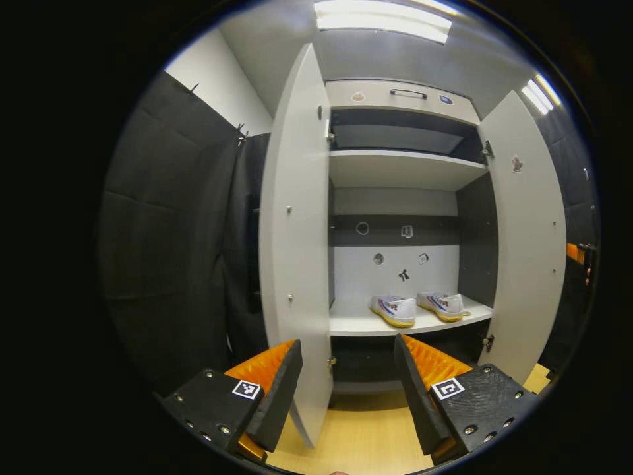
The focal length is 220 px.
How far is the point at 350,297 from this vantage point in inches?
27.67

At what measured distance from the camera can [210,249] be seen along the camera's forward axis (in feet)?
3.959

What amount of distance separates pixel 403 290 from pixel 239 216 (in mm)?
1059

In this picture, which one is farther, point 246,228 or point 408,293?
point 246,228

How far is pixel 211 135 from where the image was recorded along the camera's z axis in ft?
3.774

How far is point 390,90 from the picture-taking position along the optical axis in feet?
1.441

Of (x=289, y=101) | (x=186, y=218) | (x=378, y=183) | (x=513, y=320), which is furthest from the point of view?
(x=186, y=218)

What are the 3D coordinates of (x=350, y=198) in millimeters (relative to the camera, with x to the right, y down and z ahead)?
(113, -150, 697)

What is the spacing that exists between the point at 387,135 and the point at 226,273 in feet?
4.044

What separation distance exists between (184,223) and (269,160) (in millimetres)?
1086

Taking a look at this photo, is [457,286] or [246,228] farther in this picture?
[246,228]

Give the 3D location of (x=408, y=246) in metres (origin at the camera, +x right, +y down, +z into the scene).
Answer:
(0.323, 0.036, 0.690)

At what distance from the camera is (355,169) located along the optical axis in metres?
0.546

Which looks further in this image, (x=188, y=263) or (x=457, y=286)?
(x=188, y=263)

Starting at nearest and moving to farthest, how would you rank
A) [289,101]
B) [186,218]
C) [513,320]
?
[289,101] < [513,320] < [186,218]

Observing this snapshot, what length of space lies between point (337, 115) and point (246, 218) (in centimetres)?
94.4

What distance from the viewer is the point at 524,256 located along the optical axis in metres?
0.312

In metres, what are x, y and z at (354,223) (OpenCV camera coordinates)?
(0.127, -0.055, 0.698)

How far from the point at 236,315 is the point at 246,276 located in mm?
326

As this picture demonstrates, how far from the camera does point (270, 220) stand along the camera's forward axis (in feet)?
0.629

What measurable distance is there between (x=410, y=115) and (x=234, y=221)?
116.2 centimetres

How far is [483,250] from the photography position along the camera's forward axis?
51.0 centimetres

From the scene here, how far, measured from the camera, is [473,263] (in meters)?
0.565
